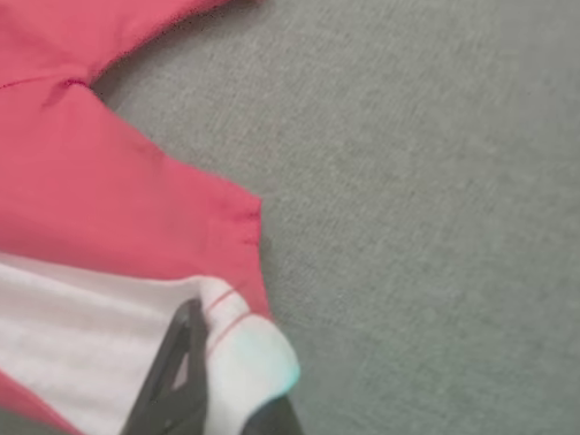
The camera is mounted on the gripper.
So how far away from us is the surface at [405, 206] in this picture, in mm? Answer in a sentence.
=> The depth at the surface at [405, 206] is 220 millimetres.
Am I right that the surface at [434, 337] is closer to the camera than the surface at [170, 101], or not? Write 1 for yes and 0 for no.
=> 1
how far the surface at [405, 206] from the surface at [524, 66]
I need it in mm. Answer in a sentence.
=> The distance of the surface at [405, 206] from the surface at [524, 66] is about 81 millimetres.
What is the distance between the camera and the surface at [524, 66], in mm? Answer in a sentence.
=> The surface at [524, 66] is at a depth of 248 millimetres.
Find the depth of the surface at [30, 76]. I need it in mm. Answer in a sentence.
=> The estimated depth of the surface at [30, 76] from the camera is 248 millimetres.
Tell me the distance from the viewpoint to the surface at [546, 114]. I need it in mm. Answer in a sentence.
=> The depth of the surface at [546, 114] is 236 millimetres.
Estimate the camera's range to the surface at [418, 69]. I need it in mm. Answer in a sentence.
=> From the lens, the surface at [418, 69] is about 249 millimetres away.
